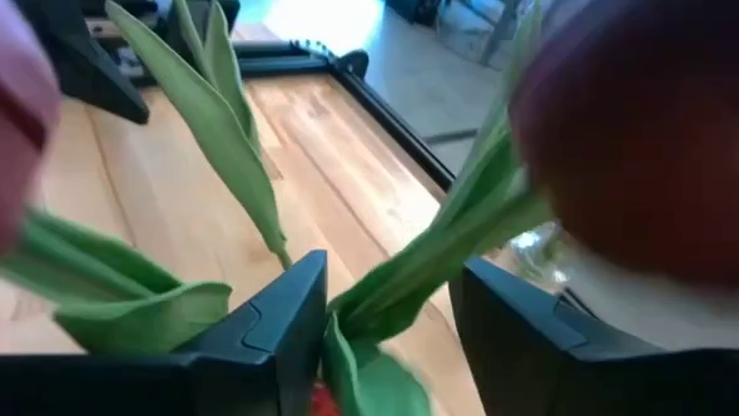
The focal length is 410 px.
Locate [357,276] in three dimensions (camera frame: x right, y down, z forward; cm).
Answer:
(-1.2, 6.5, 39.2)

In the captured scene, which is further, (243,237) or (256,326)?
(243,237)

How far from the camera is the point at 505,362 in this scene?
77 millimetres

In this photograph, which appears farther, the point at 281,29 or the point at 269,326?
the point at 281,29

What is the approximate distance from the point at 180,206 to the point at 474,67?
122.37 inches

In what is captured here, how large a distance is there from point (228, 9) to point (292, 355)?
30.8 centimetres

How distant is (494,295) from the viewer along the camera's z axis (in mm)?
80

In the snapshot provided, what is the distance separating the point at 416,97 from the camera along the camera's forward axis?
2.514m

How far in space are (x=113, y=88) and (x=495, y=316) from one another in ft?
0.761

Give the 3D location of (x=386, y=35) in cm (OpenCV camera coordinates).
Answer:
(12.7, -131.3, 307.2)

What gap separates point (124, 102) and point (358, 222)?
26.6 cm

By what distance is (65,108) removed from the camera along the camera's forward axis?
0.437 metres

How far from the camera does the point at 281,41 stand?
2.126ft

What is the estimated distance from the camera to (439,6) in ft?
11.260

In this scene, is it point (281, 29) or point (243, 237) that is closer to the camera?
point (243, 237)

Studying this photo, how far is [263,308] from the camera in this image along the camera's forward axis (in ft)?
0.228

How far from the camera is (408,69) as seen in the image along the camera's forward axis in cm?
277.7

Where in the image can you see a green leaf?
(336, 337)
